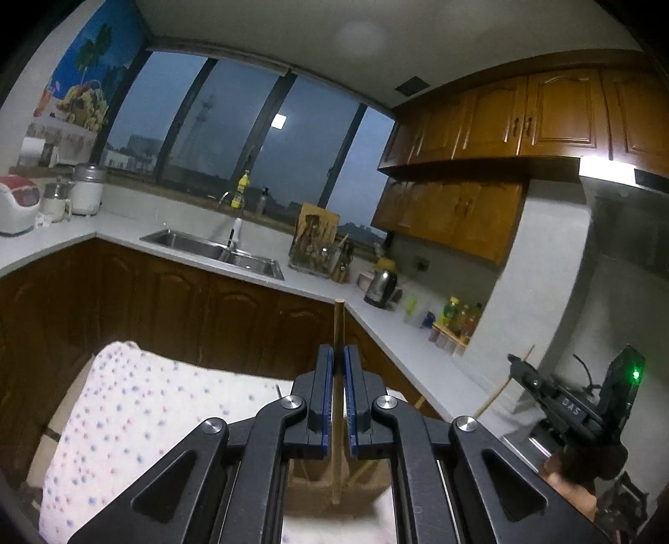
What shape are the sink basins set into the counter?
They are roughly rectangular.
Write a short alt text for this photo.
A wide-angle view of a kitchen at dusk, with black gripper jaws in the foreground holding a thin wooden stick.
how about the spot at pixel (386, 225), is it farther than 1 m from the camera
yes
Is the steel sink seen at (213, 251) more in the foreground than the spot seen at (340, 270)?
yes
How much more remote from the camera is the spotted cloth seen at (138, 410) than the spot seen at (311, 499), in meters?
0.07 m
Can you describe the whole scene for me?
This is a kitchen with brown wooden cabinets, a pale countertop and a row of windows showing a dim blue-grey sky. A sink, bottles and small appliances are along the counter, and a white cloth with small coloured spots covers a surface below. Black gripper jaws hold a wooden stick in front, and a hand holds another black device with a green light on the right.
